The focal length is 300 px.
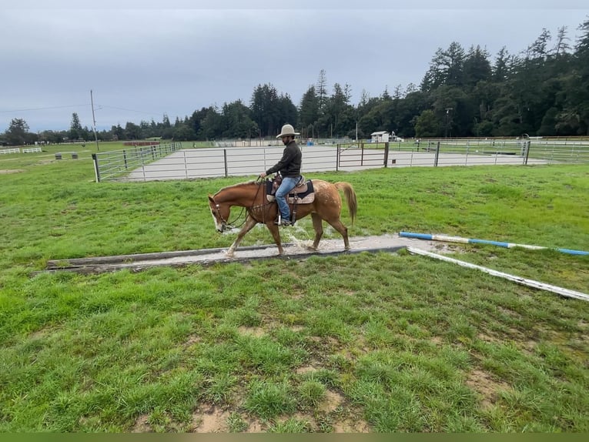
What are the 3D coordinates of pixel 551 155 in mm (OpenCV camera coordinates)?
(17190, -4402, 19998)

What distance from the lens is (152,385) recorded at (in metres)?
2.20

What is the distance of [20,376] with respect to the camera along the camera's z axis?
2.33 m

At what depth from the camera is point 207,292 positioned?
3.66 metres

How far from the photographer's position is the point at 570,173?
1313 cm

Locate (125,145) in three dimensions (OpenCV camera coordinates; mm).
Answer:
(-35090, -15700, 61753)

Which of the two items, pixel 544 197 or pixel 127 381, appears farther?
pixel 544 197

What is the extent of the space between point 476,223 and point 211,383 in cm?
687

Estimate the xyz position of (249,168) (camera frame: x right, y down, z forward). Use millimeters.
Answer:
(-2514, -2961, 16761)

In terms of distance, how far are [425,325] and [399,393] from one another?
1143mm

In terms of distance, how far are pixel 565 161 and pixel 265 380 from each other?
23899mm

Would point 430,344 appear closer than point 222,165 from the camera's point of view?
Yes

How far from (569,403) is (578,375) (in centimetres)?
46

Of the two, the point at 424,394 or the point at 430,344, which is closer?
the point at 424,394

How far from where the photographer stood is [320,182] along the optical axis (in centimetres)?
536

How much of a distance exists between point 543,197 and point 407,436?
10.4 m

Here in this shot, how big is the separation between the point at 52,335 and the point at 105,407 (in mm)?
1313

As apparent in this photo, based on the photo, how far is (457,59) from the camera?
3066 inches

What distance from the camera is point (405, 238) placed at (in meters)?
6.07

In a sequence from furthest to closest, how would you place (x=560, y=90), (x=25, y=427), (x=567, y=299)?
(x=560, y=90)
(x=567, y=299)
(x=25, y=427)

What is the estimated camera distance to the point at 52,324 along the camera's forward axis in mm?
3074

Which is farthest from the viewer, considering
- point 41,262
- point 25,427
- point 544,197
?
point 544,197

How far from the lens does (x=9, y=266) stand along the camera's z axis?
15.0ft
